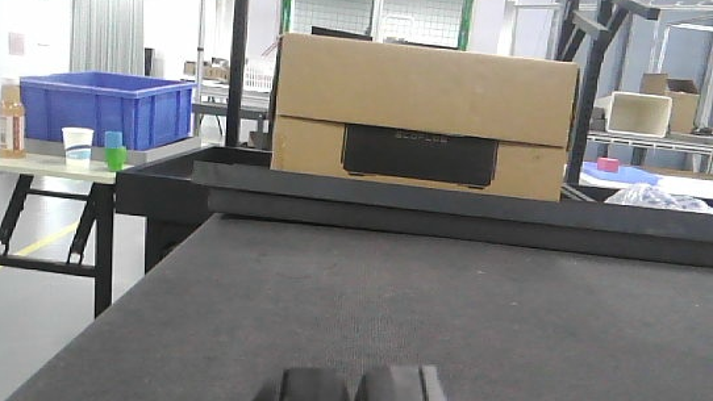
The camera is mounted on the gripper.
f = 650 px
How long is the cardboard box at [379, 112], as best you can tell? Round it. Spell it out.
Answer: forty-five centimetres
In this image, is the cardboard box at [379, 112] narrower than 30 centimetres? Write 1 for yes and 0 for no.
Answer: 1
Does the cardboard box at [379, 112] or the blue bin sit farther from the camera?
Answer: the blue bin
